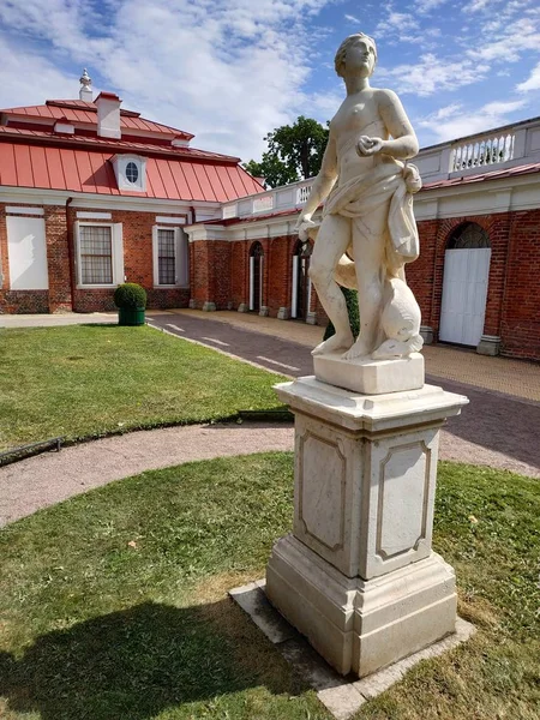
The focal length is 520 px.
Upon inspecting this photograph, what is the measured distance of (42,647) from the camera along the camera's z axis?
2.78m

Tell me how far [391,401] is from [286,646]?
1454 millimetres

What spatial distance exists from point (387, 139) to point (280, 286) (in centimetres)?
1662

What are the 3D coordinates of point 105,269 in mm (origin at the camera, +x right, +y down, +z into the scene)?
(-6938, -3810, 21906)

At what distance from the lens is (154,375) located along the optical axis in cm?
934

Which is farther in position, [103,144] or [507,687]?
[103,144]

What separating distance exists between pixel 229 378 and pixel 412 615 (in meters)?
6.71

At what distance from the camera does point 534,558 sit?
3584 millimetres

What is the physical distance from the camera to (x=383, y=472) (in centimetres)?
263

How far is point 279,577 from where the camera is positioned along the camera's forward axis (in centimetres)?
308

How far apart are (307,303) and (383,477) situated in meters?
16.0

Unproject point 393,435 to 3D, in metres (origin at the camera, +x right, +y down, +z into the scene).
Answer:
(0.61, 0.37, 2.59)

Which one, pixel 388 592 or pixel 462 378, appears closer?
pixel 388 592

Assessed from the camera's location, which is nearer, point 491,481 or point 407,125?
point 407,125

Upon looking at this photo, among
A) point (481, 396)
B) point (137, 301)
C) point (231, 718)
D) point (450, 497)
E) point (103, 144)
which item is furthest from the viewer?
point (103, 144)

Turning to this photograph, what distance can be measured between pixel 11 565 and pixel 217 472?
2034mm

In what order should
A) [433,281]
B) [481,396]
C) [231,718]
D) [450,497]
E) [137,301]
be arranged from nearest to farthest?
[231,718] < [450,497] < [481,396] < [433,281] < [137,301]

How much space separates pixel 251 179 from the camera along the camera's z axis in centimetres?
2577

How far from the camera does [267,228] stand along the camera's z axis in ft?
64.0

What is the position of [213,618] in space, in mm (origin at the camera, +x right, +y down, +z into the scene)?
(-330, 1498, 3018)

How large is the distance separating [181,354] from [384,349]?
912cm

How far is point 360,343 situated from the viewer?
2.82m

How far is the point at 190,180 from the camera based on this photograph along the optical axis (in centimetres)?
2389
